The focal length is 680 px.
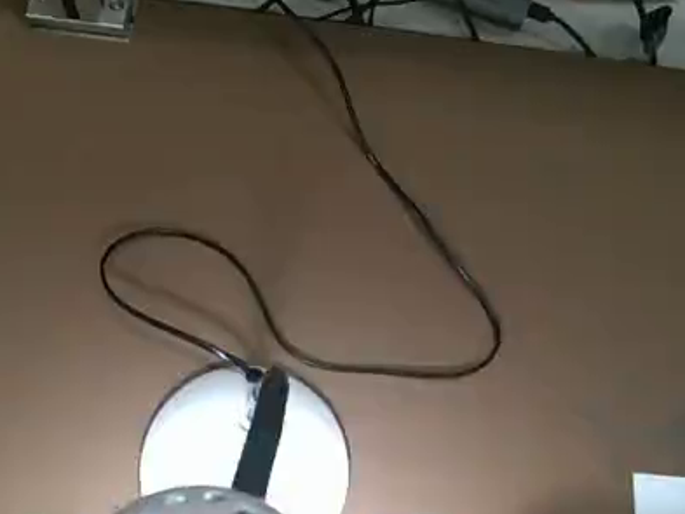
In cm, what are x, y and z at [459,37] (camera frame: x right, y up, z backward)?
(9.4, 18.0, -58.6)

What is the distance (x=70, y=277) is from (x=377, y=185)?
0.237 meters

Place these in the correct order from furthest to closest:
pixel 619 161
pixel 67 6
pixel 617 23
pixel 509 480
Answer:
1. pixel 617 23
2. pixel 619 161
3. pixel 67 6
4. pixel 509 480

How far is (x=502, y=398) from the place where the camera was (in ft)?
1.584

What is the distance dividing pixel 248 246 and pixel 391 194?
0.117 metres

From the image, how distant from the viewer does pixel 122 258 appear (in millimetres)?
476

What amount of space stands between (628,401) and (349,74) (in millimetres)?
326

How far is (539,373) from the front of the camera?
1.618ft

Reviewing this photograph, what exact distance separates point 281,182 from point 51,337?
0.664ft

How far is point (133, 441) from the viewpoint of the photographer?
1.420 ft

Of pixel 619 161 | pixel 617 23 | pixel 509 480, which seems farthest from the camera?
pixel 617 23

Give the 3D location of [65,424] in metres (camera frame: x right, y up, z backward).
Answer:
(-0.186, -0.112, -0.430)

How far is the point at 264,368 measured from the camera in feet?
1.521

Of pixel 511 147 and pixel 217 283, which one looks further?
pixel 511 147

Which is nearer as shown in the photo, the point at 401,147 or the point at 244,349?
the point at 244,349

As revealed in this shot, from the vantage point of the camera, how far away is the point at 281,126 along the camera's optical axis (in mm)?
532

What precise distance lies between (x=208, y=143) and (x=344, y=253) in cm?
13.4

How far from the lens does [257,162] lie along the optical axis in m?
0.518

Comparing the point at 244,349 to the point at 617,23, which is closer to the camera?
the point at 244,349

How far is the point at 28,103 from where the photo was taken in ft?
1.664

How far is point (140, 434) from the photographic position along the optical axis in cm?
43.5

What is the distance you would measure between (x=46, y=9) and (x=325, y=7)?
0.225 metres

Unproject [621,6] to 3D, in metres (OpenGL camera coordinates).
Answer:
(0.238, 0.215, -0.626)
